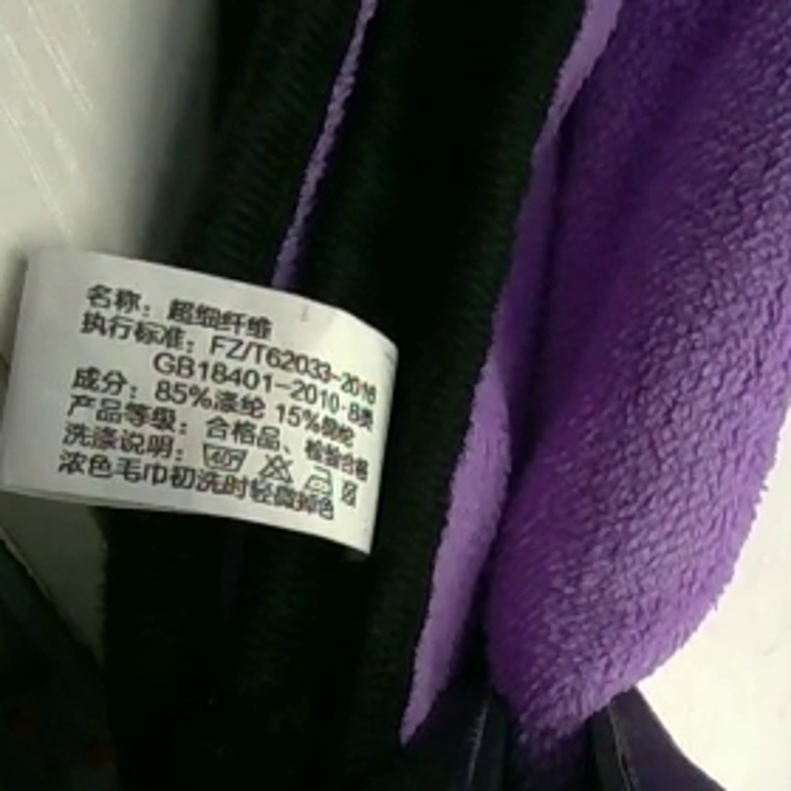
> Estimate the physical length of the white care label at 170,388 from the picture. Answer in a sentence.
In the real world, the longest dimension of the white care label at 170,388 is about 34 millimetres.
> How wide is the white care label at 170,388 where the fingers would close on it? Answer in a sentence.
From the image, the width of the white care label at 170,388 is estimated at 21 millimetres.
